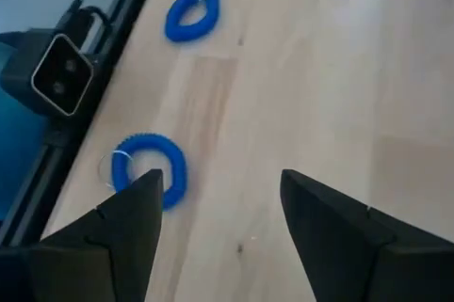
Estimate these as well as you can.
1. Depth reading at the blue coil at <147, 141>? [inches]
8.0 in
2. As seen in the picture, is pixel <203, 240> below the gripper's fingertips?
Yes
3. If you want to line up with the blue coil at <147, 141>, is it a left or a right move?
Left
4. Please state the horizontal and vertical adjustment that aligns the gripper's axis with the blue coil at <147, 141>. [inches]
Left by 1.7 in, down by 0.9 in
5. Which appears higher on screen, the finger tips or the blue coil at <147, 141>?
The blue coil at <147, 141>
